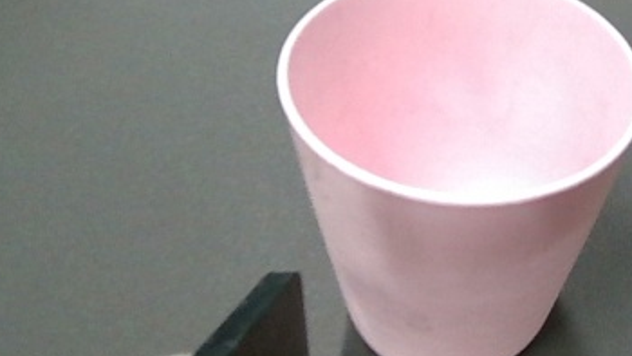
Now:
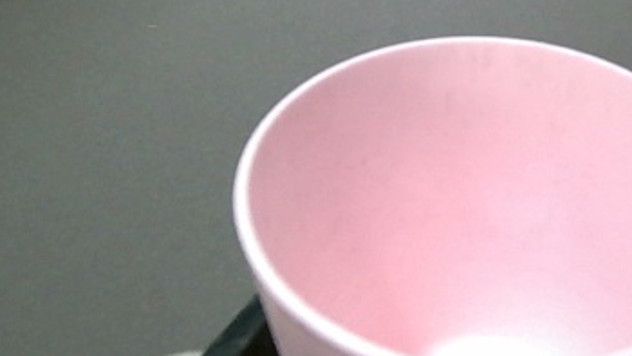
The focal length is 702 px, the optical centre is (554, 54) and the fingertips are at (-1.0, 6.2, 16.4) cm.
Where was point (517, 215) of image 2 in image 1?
[485, 109]
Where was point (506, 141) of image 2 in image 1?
[476, 51]
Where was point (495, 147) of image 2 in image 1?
[468, 55]
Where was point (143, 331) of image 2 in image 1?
[190, 195]
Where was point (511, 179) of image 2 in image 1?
[481, 81]
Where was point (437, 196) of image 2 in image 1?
[423, 92]
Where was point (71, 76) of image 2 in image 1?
out of view
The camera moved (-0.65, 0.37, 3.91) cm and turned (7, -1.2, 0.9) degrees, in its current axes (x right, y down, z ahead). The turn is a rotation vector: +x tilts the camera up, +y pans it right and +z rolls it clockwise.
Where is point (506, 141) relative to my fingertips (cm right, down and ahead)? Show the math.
Same point in image 1: (476, 51)
Lens distortion: small
Corrected for the turn = (476, 51) rotated by (-7, 1.2, -0.9) degrees = (491, 138)
Shift in x = 491 - 506 = -15 px
Pixels from centre = 491 - 554 = -63 px
Depth = (focal length * move right - pixels from centre * move ahead) / shift = (702 * (-0.65) - (-63) * 3.91) / (-15) = (-456.3 - (-246.33)) / (-15) = -209.97 / (-15) = 14.0 cm
Right of the camera = (x - centre x) * depth / focal length = (506 - 554) * 14.0 / 702 = -1.0 cm
Down from the camera = (y - centre y) * depth / focal length = (141 - 54) * 14.0 / 702 = 1.7 cm
From the fingertips = (right, down, depth) - fingertips = (-1.0, 1.7, 14.0) - (-1.0, 6.2, 16.4) = (0.0, -4.5, -2.4) cm
Is that point where the fingertips would close? no
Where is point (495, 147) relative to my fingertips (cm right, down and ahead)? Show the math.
Same point in image 1: (468, 55)
Lens distortion: small
Corrected for the turn = (468, 55) rotated by (-7, 1.2, -0.9) degrees = (483, 142)
Shift in x = 483 - 495 = -12 px
Pixels from centre = 483 - 554 = -71 px
Depth = (focal length * move right - pixels from centre * move ahead) / shift = (702 * (-0.65) - (-71) * 3.91) / (-12) = (-456.3 - (-277.61)) / (-12) = -178.69 / (-12) = 14.9 cm
Right of the camera = (x - centre x) * depth / focal length = (495 - 554) * 14.9 / 702 = -1.3 cm
Down from the camera = (y - centre y) * depth / focal length = (147 - 54) * 14.9 / 702 = 2.0 cm
From the fingertips = (right, down, depth) - fingertips = (-1.3, 2.0, 14.9) - (-1.0, 6.2, 16.4) = (-0.3, -4.2, -1.5) cm
Is that point where the fingertips would close? no
